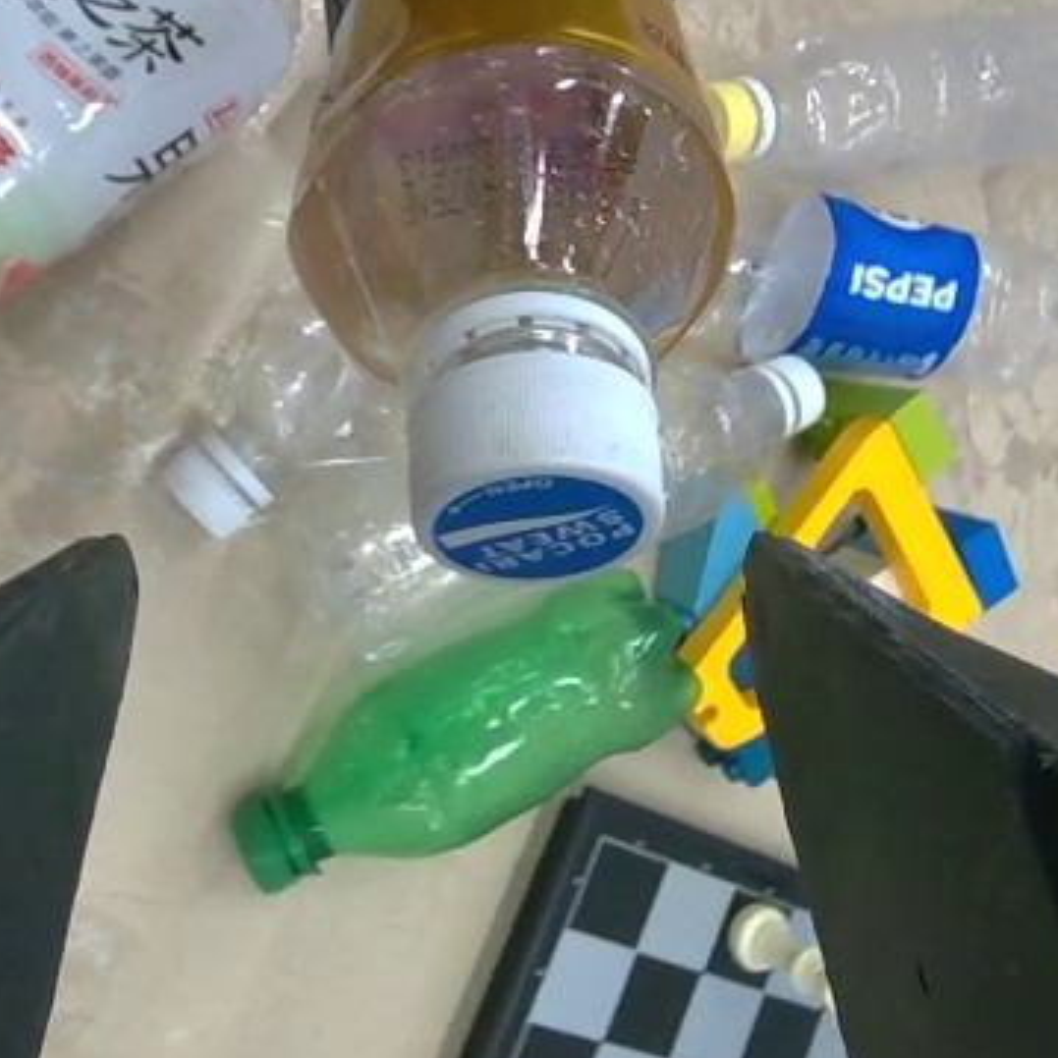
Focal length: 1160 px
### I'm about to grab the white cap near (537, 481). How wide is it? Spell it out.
One inch.

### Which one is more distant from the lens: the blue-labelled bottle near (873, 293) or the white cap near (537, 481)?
The blue-labelled bottle.

